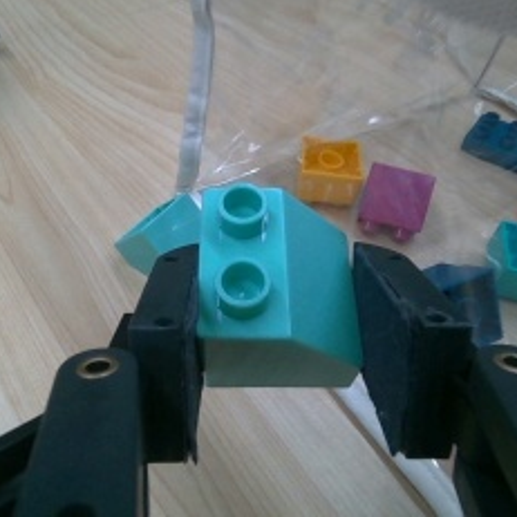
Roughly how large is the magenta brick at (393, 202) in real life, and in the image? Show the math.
Real size ≈ 3.1 cm
Edges: (363, 194), (425, 211)
Size in the image = √((425 − 363)² + (211 − 194)²) = 64 px
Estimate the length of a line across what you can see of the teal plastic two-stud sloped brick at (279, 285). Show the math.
Real size ≈ 4.0 cm
Edges: (279, 191), (279, 386)
Size in the image = 386 − 191 = 195 px
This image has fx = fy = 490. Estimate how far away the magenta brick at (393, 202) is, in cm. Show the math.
Distance = focal length × real size / size in the image = 490 × 3.1 / 64 = 23.7 cm
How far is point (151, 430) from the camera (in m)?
0.075
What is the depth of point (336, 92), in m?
0.342
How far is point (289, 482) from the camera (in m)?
0.174
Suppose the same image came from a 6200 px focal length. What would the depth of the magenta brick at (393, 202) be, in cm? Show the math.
Distance = focal length × real size / size in the image = 6200 × 3.1 / 64 = 300.3 cm
